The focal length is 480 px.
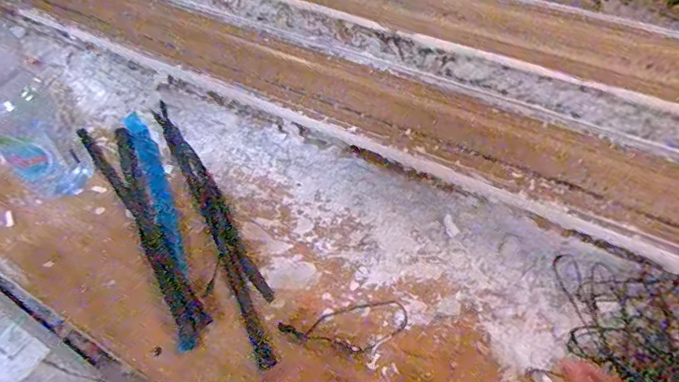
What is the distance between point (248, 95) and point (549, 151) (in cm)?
31.7

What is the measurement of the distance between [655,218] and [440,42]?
0.308 m

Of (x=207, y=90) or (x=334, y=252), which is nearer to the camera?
(x=334, y=252)

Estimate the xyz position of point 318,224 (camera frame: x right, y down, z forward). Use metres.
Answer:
(-0.021, 0.034, 0.473)

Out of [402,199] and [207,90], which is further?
[207,90]

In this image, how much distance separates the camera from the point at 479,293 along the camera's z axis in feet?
1.380

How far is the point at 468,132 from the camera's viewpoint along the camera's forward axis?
47.8 cm

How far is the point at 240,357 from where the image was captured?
0.394 m

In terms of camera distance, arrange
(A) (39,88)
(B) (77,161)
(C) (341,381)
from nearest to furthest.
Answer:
(C) (341,381) < (A) (39,88) < (B) (77,161)

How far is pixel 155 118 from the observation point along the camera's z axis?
0.572 metres

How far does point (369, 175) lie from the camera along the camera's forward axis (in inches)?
19.95

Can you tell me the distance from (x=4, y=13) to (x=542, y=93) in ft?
2.417

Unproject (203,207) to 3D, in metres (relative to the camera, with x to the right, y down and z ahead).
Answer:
(-0.141, 0.017, 0.493)

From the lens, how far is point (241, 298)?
0.423 meters

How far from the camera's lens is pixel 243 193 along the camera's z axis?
1.656 feet

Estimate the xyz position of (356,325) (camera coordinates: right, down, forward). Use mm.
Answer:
(14, 114, 406)

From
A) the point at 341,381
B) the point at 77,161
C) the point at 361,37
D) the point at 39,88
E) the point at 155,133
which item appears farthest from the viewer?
the point at 361,37

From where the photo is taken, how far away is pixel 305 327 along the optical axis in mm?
405

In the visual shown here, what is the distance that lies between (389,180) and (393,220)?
54 millimetres

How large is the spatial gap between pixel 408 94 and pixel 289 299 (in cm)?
25.1

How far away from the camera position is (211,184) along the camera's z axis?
0.514 metres

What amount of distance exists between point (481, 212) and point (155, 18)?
46.2 centimetres

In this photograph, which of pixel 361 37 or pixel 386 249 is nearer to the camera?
pixel 386 249
